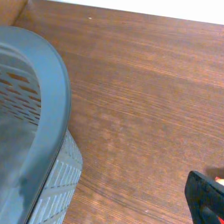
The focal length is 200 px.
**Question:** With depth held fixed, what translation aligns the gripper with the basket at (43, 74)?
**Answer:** left 26 millimetres; up 39 millimetres

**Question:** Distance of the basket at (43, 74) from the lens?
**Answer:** 123 millimetres

